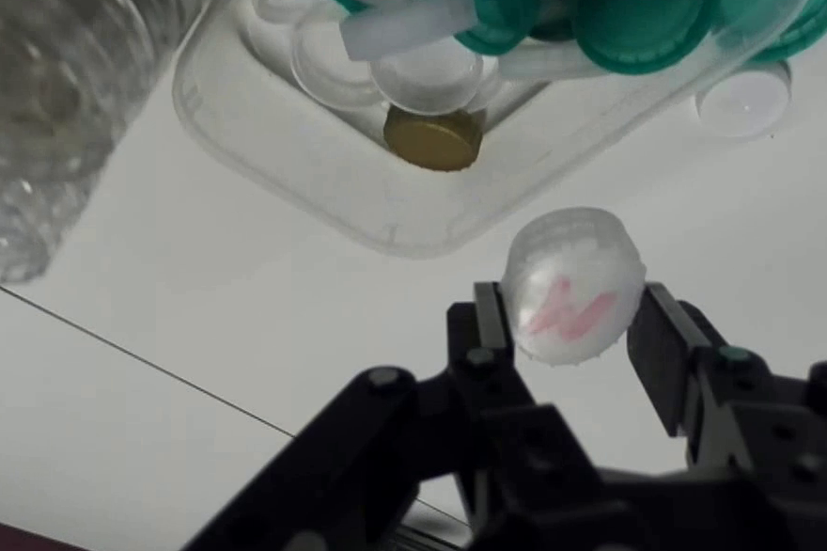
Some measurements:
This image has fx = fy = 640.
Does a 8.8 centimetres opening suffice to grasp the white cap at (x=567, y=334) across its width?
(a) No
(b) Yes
(b)
